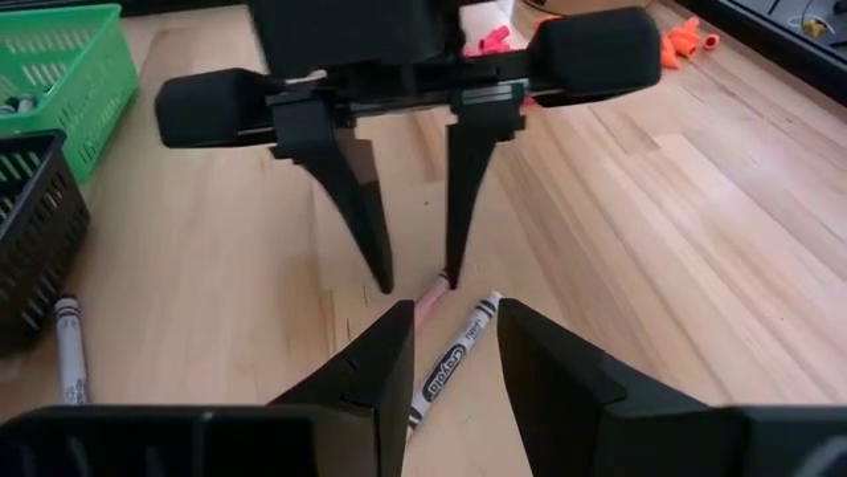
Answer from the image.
**What planar move lines the claw up with the green tray at (72, 68), no forward motion, in mm?**
left: 226 millimetres, then up: 63 millimetres

**Determine the axial distance between the fingertips and the green tray at (72, 68). Measure in mm.**
187 millimetres

